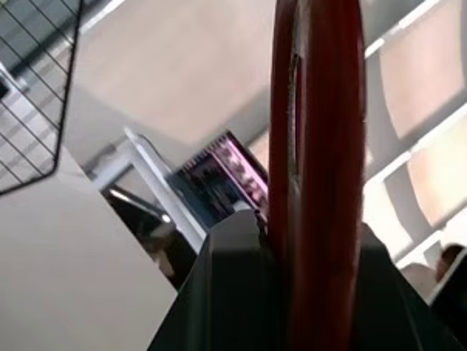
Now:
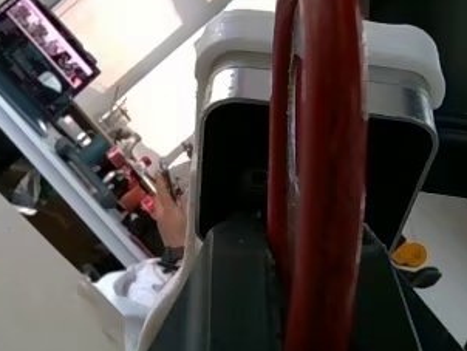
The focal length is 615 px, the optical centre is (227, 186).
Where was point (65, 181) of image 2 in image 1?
hidden
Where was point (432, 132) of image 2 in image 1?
moved
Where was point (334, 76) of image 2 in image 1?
on the gripper
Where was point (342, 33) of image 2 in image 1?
on the gripper
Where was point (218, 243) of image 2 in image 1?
on the gripper
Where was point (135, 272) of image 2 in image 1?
out of view
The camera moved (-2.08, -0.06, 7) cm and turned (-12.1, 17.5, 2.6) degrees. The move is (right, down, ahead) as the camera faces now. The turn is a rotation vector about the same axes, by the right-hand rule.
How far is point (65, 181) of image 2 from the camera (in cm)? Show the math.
Same point in image 1: hidden, so can't triangulate
Estimated depth ≈ 127.4 cm
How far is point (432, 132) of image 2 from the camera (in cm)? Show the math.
Same point in image 1: it moved, so can't triangulate
Estimated depth ≈ 11.8 cm
